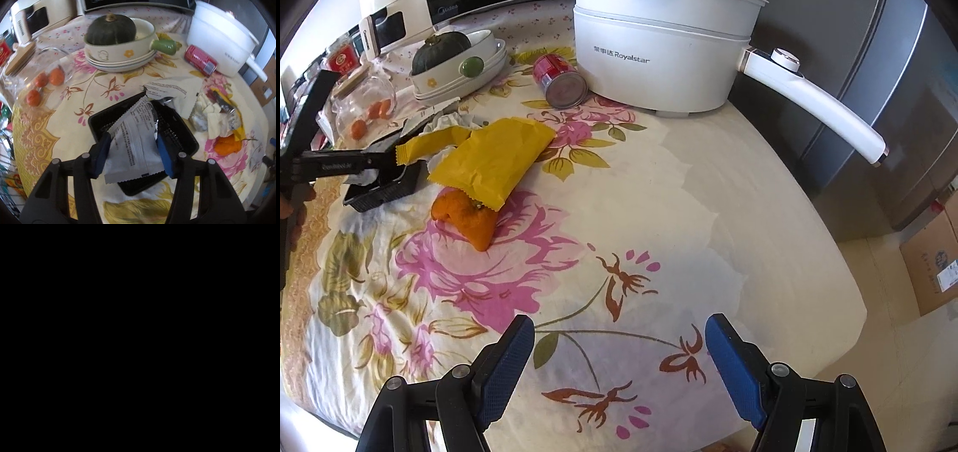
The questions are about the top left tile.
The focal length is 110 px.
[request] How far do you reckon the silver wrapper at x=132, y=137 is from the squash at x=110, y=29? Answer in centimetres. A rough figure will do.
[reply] 17
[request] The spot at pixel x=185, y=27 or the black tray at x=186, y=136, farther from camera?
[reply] spot at pixel x=185, y=27
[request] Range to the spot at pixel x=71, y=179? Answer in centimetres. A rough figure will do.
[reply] 12
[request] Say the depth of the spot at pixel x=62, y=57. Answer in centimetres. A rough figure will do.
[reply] 24
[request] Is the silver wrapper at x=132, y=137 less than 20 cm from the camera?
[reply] yes
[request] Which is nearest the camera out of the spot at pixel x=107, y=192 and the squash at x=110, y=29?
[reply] spot at pixel x=107, y=192
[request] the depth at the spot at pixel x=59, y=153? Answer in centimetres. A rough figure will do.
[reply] 13
